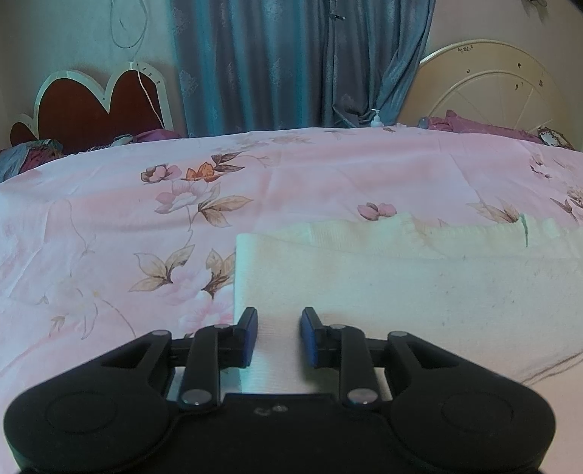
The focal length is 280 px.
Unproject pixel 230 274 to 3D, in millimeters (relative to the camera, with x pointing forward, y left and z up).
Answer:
(202, 44, -28)

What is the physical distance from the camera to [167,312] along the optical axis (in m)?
0.174

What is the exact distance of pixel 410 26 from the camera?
108.0cm

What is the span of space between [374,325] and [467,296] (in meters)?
0.078

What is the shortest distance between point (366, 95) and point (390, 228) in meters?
1.413

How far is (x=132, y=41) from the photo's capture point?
1093mm

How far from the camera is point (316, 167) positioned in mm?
314

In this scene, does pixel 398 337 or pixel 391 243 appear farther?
pixel 391 243

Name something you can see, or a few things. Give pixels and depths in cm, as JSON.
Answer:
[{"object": "bed", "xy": [136, 227], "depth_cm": 24.9}, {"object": "pump bottle", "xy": [376, 119], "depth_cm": 130.5}, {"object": "folded cream knit garment", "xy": [419, 288], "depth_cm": 18.1}, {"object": "headboard", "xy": [94, 102], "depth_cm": 122.9}]

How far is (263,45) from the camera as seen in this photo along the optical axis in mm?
1176

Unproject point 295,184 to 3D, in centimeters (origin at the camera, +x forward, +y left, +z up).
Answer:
(28.9, -0.5, 5.4)

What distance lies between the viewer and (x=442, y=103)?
1.363 meters

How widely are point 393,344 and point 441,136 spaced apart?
0.442m

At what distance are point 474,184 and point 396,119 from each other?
1297 millimetres

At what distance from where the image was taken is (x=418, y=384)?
6.0 centimetres

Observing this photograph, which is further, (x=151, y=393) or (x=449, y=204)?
(x=449, y=204)

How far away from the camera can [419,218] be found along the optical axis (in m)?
0.252
